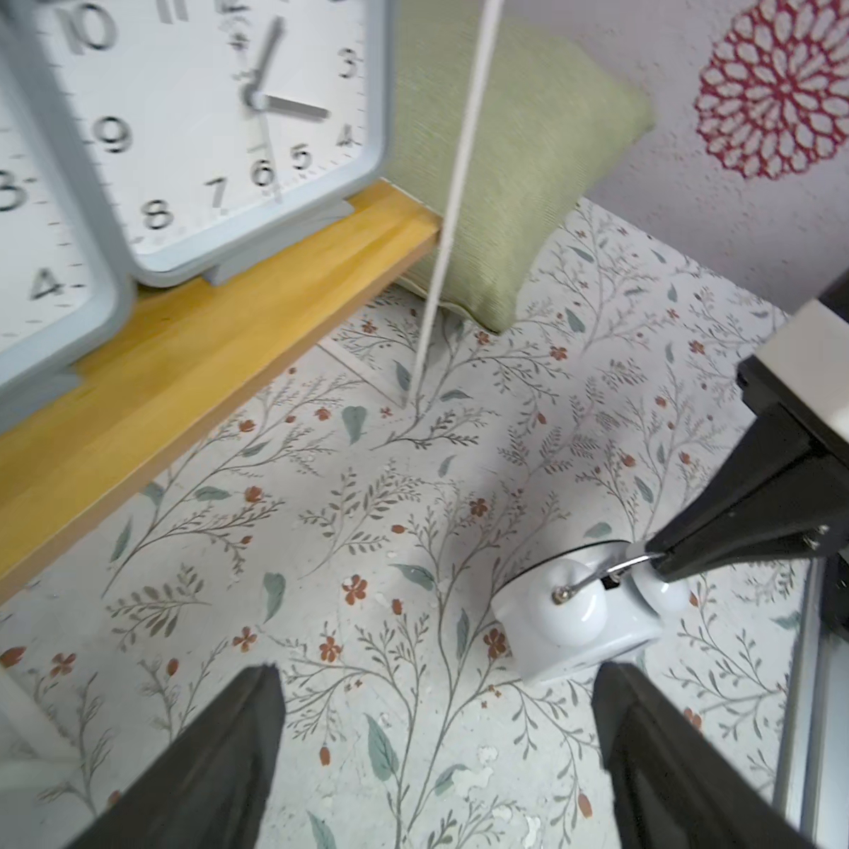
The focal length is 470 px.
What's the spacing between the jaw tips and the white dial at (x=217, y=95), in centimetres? 18.9 cm.
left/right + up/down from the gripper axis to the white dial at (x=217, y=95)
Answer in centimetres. 8.1 cm to the left, 10.8 cm up.
